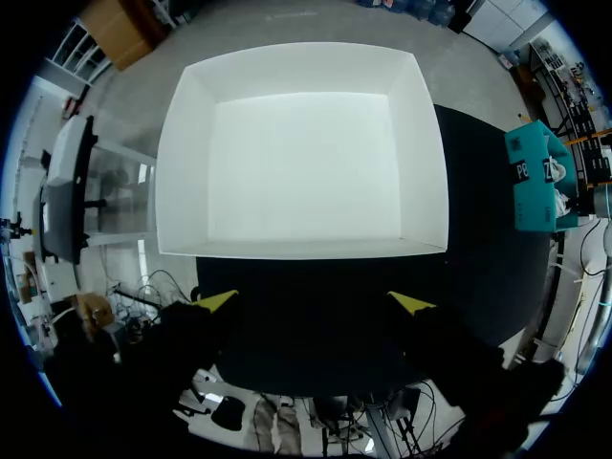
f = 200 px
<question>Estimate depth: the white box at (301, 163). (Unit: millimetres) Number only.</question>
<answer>350</answer>
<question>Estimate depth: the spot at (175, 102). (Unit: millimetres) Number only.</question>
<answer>218</answer>
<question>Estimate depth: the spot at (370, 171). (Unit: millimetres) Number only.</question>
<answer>348</answer>
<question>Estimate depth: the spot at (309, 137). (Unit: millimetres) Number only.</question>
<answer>348</answer>
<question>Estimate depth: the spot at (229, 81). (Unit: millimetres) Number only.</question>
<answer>291</answer>
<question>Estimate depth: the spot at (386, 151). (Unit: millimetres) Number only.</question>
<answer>346</answer>
